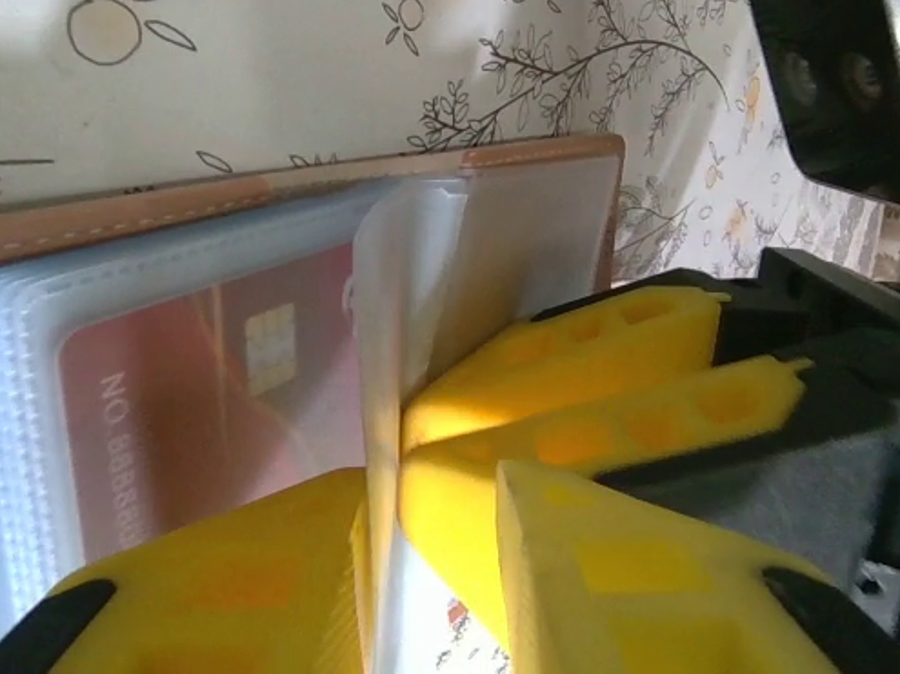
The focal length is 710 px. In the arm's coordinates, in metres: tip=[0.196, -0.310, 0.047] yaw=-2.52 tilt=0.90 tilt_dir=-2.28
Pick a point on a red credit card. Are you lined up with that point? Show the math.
Red credit card: at (200, 402)
Where the gripper would land, going straight down: (317, 439)
Gap right in the picture ≈ -0.021 m
Gap up in the picture ≈ 0.016 m
Picture right, in the arm's axes = (cos(yaw), sin(yaw)) = (cos(-2.52), sin(-2.52)) = (-0.813, -0.582)
Picture up, in the arm's axes = (-sin(yaw), cos(yaw)) = (0.582, -0.813)
Move = gap right × picture right + gap up × picture up = -0.021 × (-0.813, -0.582) + 0.016 × (0.582, -0.813) = (0.026, -0.001) m
Goal = tip + move = (0.196, -0.310) + (0.026, -0.001) = (0.222, -0.311) m
Distance to move = √(0.026² + (-0.001)²) = 0.026 m
Lined up (within 0.02 m)? 0.026 ≥ 0.02, so no
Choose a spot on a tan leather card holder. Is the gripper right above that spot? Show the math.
Tan leather card holder: at (200, 198)
Where the gripper would land, going straight down: (317, 439)
Gap right in the picture ≈ -0.013 m
Gap up in the picture ≈ 0.040 m
Picture right, in the arm's axes = (cos(yaw), sin(yaw)) = (cos(-2.52), sin(-2.52)) = (-0.813, -0.582)
Picture up, in the arm's axes = (-sin(yaw), cos(yaw)) = (0.582, -0.813)
Move = gap right × picture right + gap up × picture up = -0.013 × (-0.813, -0.582) + 0.040 × (0.582, -0.813) = (0.034, -0.025) m
Goal = tip + move = (0.196, -0.310) + (0.034, -0.025) = (0.230, -0.335) m
Distance to move = √(0.034² + (-0.025)²) = 0.042 m
Lined up (within 0.02 m)? 0.042 ≥ 0.02, so no
